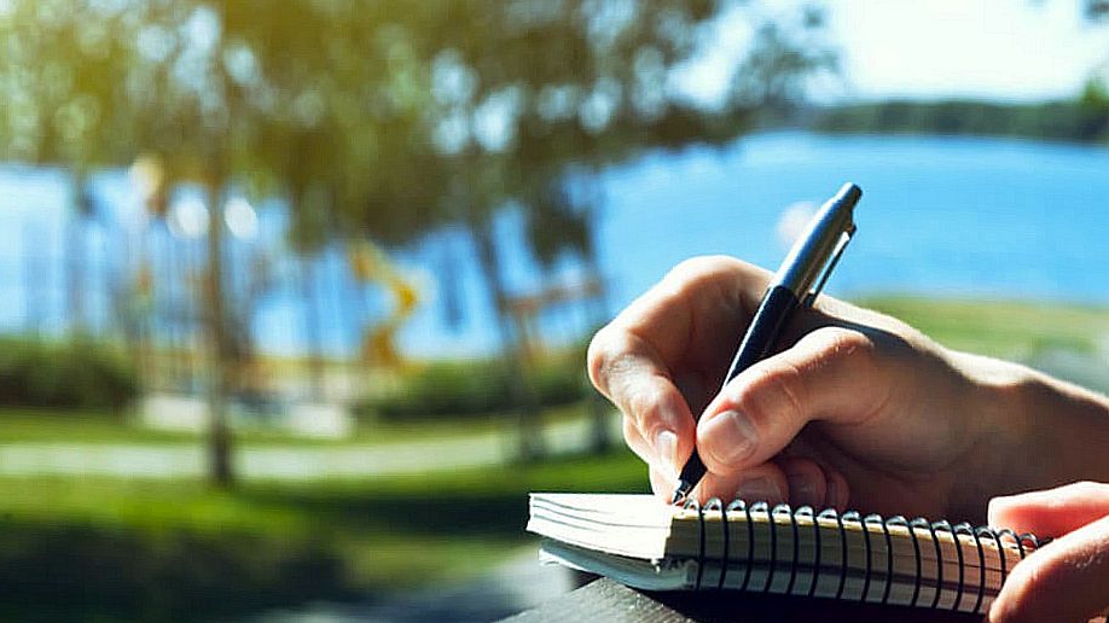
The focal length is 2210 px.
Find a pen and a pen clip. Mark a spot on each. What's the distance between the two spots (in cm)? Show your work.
Pen: pixel (785, 297), depth ≈ 83.7 cm
Pen clip: pixel (830, 265), depth ≈ 84.6 cm
Difference across the image ≈ 2.1 cm
Depth difference = 84.6 - 83.7 = 0.9 cm
Distance = √(difference across the image² + depth difference²) = √(2.1² + 0.9²) = 2.3 cm
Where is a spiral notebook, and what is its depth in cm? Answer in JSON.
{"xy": [785, 552], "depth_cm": 75.6}
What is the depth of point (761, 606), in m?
0.77
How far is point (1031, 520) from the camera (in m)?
0.77
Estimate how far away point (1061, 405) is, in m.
0.86
